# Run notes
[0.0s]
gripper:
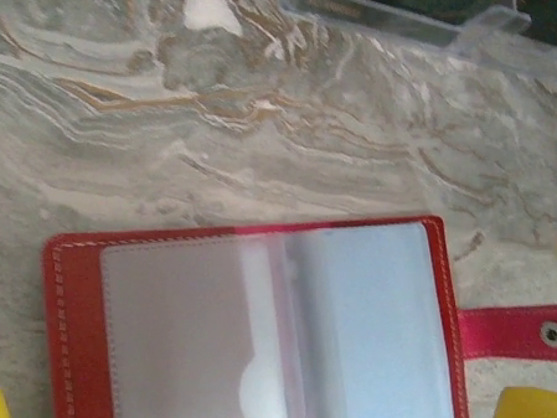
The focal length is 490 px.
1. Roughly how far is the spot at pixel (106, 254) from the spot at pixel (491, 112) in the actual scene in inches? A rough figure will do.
Approximately 8 inches
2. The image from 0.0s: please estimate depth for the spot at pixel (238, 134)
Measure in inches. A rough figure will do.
Approximately 7 inches
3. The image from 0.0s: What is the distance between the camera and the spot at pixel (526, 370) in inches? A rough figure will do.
Approximately 9 inches
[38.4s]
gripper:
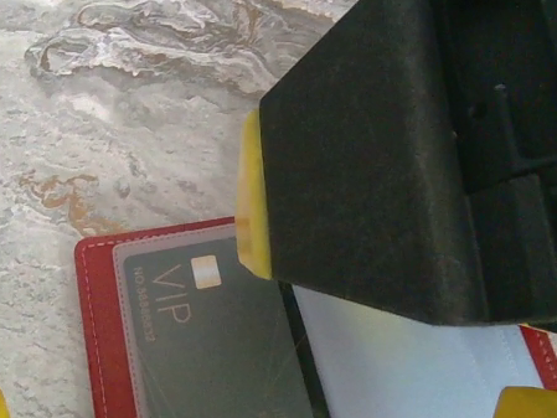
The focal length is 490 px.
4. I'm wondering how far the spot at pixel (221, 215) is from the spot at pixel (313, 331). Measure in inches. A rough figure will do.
Approximately 2 inches
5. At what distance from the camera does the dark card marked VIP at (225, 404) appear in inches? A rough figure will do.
Approximately 6 inches
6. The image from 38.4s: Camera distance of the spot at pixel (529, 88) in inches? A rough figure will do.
Approximately 3 inches
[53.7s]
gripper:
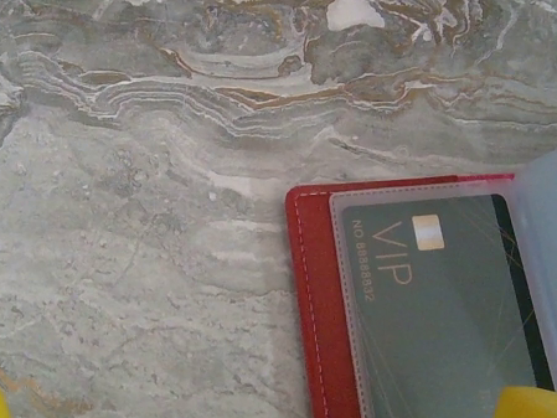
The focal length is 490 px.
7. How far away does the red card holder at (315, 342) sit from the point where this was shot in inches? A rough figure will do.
Approximately 6 inches
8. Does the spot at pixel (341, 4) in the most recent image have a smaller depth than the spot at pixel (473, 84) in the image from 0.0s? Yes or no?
Yes
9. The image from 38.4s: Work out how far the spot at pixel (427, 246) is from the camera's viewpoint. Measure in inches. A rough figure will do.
Approximately 3 inches
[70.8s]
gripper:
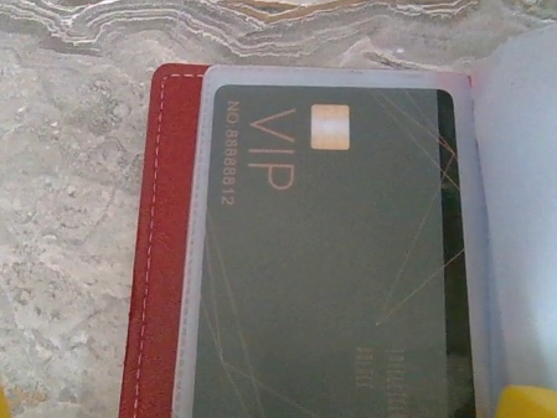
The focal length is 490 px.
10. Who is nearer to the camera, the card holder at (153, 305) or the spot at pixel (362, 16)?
The card holder at (153, 305)
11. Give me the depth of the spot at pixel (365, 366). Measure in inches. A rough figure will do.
Approximately 4 inches
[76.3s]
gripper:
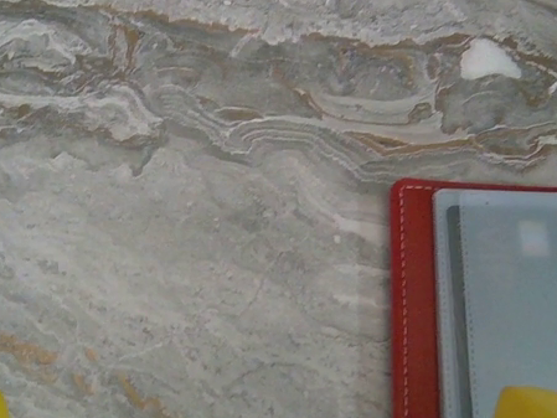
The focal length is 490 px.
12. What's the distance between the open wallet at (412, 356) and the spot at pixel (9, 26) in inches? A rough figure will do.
Approximately 8 inches
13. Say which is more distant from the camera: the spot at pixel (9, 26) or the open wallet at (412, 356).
The spot at pixel (9, 26)
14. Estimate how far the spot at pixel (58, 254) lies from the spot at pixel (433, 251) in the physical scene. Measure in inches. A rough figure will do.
Approximately 5 inches
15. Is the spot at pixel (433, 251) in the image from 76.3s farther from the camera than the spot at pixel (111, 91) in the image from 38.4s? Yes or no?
No
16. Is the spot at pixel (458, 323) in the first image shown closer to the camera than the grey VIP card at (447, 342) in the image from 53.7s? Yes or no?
No
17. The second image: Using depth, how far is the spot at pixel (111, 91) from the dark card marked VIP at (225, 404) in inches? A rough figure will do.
Approximately 5 inches
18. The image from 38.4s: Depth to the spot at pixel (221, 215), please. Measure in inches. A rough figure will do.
Approximately 7 inches
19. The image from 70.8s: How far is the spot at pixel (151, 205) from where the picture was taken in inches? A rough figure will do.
Approximately 4 inches
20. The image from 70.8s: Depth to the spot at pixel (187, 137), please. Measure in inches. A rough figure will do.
Approximately 4 inches
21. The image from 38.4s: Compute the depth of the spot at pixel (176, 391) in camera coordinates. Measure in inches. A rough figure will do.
Approximately 6 inches
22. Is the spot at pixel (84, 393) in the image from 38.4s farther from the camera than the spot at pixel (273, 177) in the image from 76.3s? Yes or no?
No
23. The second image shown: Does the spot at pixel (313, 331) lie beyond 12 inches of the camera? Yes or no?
No
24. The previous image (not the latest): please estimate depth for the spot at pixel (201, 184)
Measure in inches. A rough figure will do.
Approximately 4 inches
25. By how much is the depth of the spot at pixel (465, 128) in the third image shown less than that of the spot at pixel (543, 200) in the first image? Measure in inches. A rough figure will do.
3 inches
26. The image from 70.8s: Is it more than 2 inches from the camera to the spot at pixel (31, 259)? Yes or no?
Yes
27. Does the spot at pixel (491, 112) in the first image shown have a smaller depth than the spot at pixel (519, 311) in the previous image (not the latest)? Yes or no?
No
